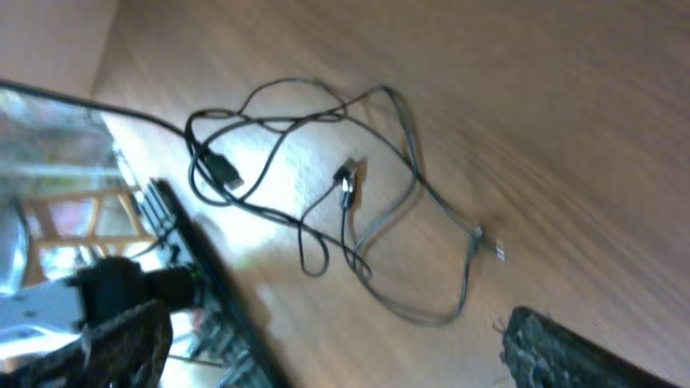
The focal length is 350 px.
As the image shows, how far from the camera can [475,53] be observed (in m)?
0.296

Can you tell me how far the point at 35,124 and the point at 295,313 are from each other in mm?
2425

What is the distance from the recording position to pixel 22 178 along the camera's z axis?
1.944 m

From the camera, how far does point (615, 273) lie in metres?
0.241

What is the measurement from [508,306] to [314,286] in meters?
0.201

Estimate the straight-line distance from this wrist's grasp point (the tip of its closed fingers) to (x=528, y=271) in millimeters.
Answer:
230

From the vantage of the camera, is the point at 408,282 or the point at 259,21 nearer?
the point at 408,282

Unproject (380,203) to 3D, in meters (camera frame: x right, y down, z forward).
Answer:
(0.038, 0.010, 0.346)

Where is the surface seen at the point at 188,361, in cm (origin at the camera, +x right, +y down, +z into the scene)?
(-21.6, 23.6, 48.7)

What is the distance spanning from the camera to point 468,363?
0.297 meters

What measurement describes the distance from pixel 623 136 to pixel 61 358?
30.9 cm

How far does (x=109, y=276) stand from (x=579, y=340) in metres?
0.408

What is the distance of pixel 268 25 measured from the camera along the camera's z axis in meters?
0.439

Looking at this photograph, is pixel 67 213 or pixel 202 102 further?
pixel 67 213

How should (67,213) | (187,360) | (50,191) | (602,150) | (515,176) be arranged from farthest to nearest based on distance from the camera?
(50,191), (67,213), (187,360), (515,176), (602,150)

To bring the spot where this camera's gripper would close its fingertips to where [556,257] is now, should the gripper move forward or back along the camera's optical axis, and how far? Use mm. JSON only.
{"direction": "forward", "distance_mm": 166}

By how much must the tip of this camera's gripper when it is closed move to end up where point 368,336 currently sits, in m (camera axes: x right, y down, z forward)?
(0.027, 0.110, 0.258)

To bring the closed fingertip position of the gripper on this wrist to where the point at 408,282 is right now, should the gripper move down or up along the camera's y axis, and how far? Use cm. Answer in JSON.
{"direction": "down", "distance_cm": 5.0}

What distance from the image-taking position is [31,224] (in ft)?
4.830

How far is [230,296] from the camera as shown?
464 millimetres

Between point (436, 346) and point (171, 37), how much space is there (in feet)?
1.938

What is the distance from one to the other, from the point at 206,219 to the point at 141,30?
0.387 metres

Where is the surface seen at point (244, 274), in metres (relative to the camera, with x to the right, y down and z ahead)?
(-0.129, 0.107, 0.461)

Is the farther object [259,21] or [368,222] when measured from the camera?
[259,21]

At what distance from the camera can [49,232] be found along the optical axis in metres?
1.524

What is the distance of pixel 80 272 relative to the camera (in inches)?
13.80

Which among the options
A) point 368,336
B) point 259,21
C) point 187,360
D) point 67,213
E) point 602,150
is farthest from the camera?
point 67,213
